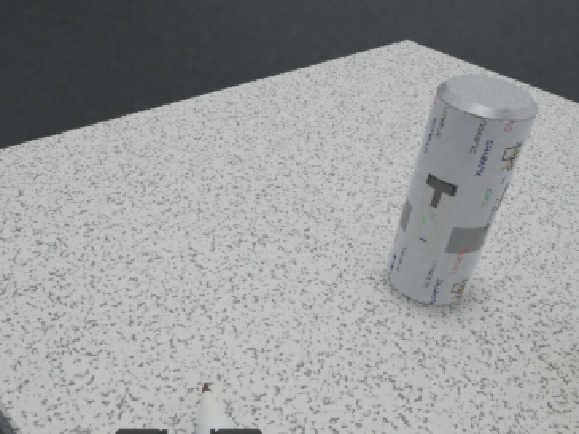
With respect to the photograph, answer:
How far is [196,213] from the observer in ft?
1.422

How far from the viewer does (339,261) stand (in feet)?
1.336

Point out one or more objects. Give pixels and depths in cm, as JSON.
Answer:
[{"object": "can", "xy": [458, 185], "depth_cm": 32.8}]

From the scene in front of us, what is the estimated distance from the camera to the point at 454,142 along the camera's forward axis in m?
0.319

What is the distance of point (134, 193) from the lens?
1.464ft

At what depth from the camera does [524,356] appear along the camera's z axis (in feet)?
1.160

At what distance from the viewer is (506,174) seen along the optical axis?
1.078 feet

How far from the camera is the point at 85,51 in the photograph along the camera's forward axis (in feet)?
8.215

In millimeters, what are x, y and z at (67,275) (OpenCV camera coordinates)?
(-140, 37, 361)

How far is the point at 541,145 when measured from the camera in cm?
59.9
